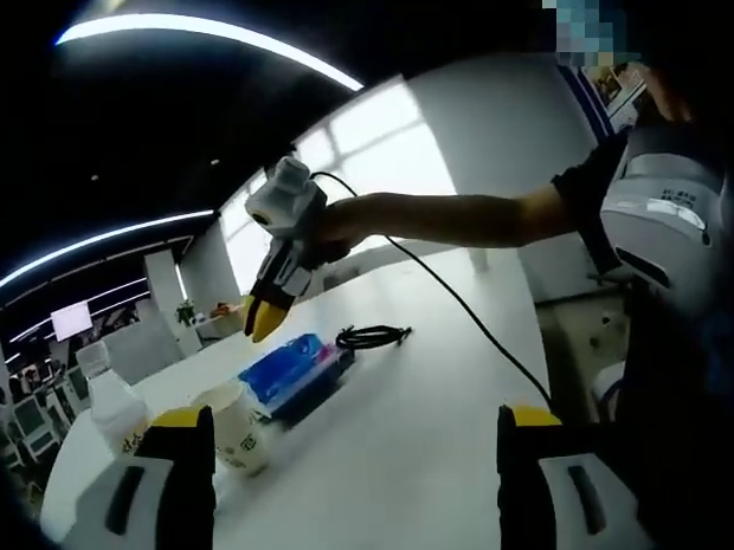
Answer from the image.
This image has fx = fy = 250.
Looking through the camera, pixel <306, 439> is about 223mm away.
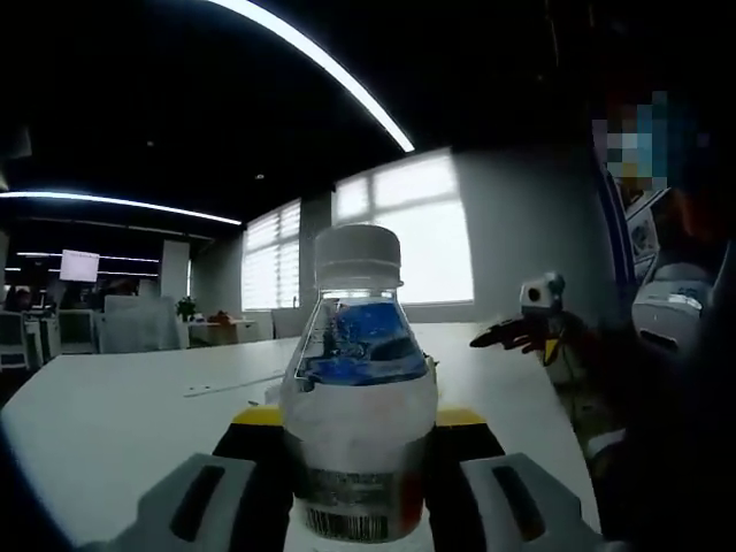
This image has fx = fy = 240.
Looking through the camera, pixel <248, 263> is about 4549mm away.
